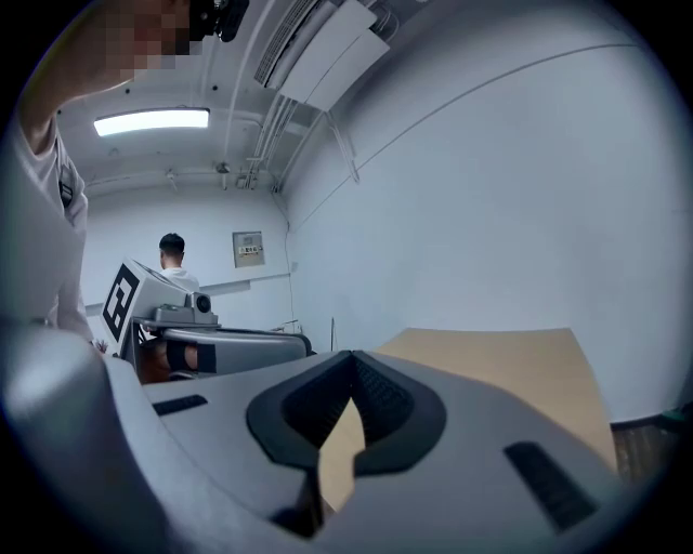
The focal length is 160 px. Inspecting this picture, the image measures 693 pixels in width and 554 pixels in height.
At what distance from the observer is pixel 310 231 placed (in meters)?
2.051

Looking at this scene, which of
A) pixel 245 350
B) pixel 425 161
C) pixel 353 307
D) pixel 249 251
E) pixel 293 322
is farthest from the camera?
pixel 293 322

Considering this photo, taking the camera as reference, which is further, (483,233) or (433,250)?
(433,250)

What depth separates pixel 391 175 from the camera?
105.5 centimetres

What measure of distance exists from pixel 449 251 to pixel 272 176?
2706 millimetres

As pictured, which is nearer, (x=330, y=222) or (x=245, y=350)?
(x=245, y=350)

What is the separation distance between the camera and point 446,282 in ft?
2.881

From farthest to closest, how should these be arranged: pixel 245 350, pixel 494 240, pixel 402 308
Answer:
1. pixel 402 308
2. pixel 494 240
3. pixel 245 350

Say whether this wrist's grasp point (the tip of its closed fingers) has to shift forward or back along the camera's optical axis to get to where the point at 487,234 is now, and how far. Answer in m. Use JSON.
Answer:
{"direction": "forward", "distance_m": 0.564}

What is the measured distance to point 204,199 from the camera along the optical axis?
187.4 centimetres

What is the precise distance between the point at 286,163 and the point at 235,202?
1023 mm

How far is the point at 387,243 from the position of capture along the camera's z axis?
118.0 cm

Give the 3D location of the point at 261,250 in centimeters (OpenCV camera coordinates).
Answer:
(-137.8, -36.8, 237.3)

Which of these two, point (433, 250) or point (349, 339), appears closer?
point (433, 250)

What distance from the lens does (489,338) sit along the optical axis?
2.102ft

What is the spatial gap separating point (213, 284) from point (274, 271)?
0.923 m

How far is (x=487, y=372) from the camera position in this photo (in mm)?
437

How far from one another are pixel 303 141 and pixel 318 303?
211.0cm

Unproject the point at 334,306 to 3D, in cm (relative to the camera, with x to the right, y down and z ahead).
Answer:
(-17.4, 37.6, 183.7)

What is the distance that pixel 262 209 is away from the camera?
242.0cm

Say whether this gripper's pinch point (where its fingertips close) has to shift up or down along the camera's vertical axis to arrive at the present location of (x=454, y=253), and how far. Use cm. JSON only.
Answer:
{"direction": "up", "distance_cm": 16.6}

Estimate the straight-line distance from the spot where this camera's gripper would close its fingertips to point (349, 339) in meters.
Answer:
1.724

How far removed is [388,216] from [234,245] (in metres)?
2.239

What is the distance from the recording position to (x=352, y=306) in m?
1.583

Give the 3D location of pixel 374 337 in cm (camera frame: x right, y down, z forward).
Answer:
(22.3, 56.8, 140.2)

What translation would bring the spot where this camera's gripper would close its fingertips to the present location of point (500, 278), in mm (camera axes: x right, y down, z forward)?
(765, -29, 538)

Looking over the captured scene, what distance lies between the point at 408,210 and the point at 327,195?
100.8 cm
